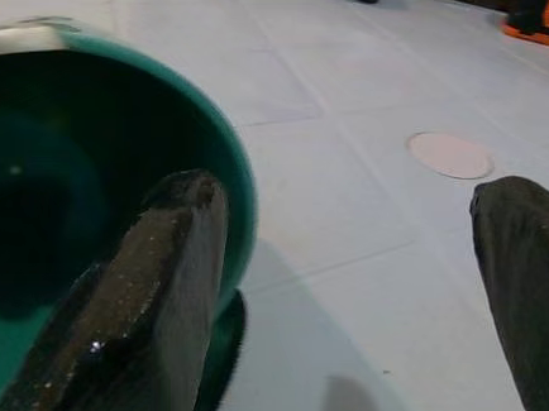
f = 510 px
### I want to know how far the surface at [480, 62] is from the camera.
16.5 inches

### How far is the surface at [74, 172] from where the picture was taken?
7.0 inches

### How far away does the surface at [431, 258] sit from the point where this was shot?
8.3 inches

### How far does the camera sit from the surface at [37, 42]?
4.2 inches

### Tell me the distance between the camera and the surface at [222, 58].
14.0 inches

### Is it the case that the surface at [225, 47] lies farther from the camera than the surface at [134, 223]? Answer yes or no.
Yes

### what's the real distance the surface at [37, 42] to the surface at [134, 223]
2.1 inches

